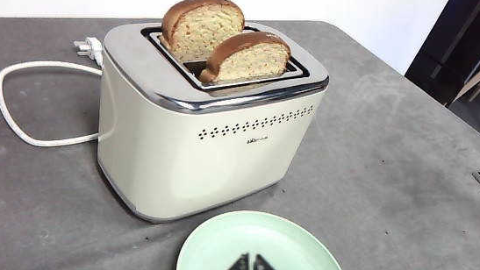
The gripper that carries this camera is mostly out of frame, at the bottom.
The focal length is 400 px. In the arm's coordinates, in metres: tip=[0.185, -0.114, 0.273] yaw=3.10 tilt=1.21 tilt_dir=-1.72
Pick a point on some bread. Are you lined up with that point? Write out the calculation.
Bread: at (201, 27)
Spot straight below the gripper: below the picture
Gap right in the picture ≈ -0.038 m
Gap up in the picture ≈ 0.351 m
Picture right, in the arm's axes = (cos(yaw), sin(yaw)) = (cos(3.10), sin(3.10)) = (-0.999, 0.042)
Picture up, in the arm's axes = (-sin(yaw), cos(yaw)) = (-0.042, -0.999)
Move = gap right × picture right + gap up × picture up = -0.038 × (-0.999, 0.042) + 0.351 × (-0.042, -0.999) = (0.023, -0.352) m
New position = tip + move = (0.185, -0.114) + (0.023, -0.352) = (0.208, -0.466) m
Distance to move = √(0.023² + (-0.352)²) = 0.353 m
Lined up (within 0.02 m)? 0.353 ≥ 0.02, so no
